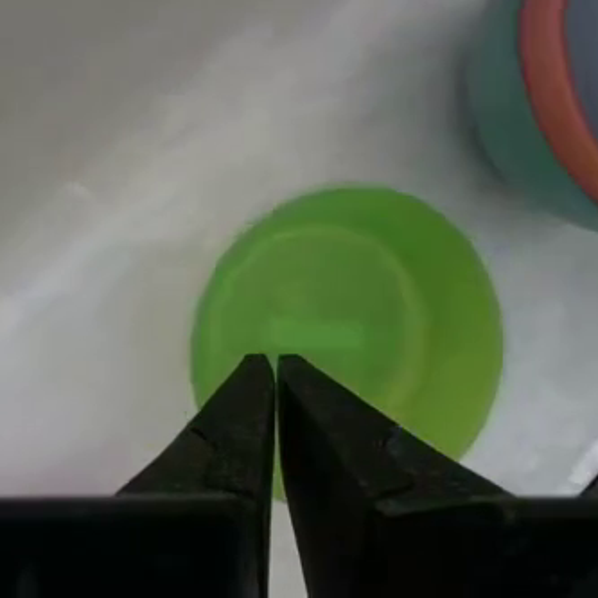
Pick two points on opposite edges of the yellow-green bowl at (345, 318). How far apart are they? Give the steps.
Real size ≈ 13.8 cm
Opposite edges: (209, 280), (503, 340)
Apparent size = √((503 - 209)² + (340 - 280)²) = 300 px
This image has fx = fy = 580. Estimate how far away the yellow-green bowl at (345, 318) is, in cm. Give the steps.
Distance from the camera = focal length · real size / apparent size = 580 · 13.8 / 300 = 26.7 cm
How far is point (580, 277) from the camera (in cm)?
29.5
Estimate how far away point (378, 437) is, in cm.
7.1
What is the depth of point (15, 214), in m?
0.243
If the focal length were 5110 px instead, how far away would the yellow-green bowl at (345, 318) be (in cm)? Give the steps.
Distance from the camera = focal length · real size / apparent size = 5110 · 13.8 / 300 = 235.1 cm
